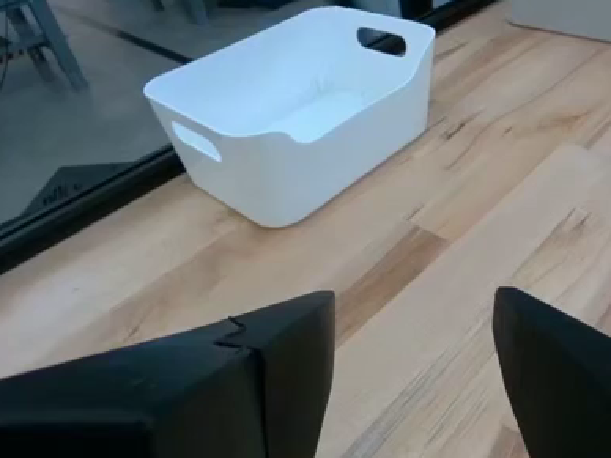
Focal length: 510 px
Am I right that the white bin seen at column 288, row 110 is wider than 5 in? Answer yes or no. Yes.
